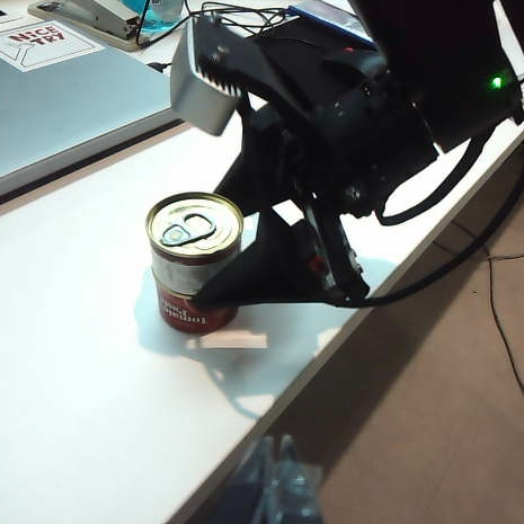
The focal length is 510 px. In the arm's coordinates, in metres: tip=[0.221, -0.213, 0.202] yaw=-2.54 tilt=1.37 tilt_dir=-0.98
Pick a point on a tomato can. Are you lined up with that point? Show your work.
Tomato can: at (193, 245)
Where the gripper would land if lowered vertically: below the image
Offset right in the image ≈ -0.059 m
Offset up in the image ≈ 0.169 m
Image right, in the arm's axes = (cos(yaw), sin(yaw)) = (cos(-2.54), sin(-2.54)) = (-0.824, -0.566)
Image up, in the arm's axes = (-sin(yaw), cos(yaw)) = (0.566, -0.824)
Move = offset right × image right + offset up × image up = -0.059 × (-0.824, -0.566) + 0.169 × (0.566, -0.824) = (0.144, -0.106) m
New position = tip + move = (0.221, -0.213) + (0.144, -0.106) = (0.365, -0.319) m
Distance to move = √(0.144² + (-0.106)²) = 0.179 m
Lined up (within 0.02 m)? 0.179 ≥ 0.02, so no
